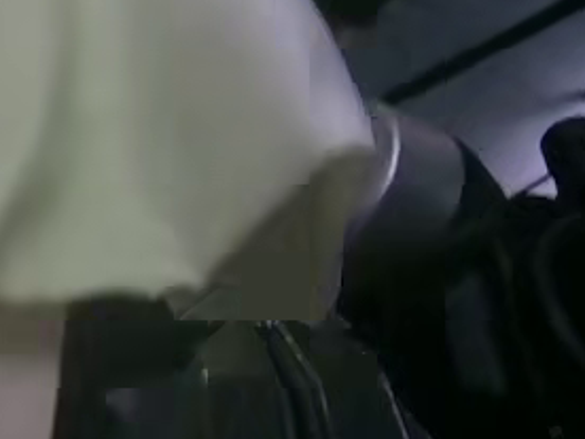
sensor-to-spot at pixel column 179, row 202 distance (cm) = 9.7
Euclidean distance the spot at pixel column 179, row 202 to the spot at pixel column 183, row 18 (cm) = 2.3
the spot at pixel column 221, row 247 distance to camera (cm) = 9.4
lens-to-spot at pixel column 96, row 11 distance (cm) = 10.5
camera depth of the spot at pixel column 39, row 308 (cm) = 10.7
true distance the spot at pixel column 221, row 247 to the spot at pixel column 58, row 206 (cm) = 2.1
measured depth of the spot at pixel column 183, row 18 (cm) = 10.2
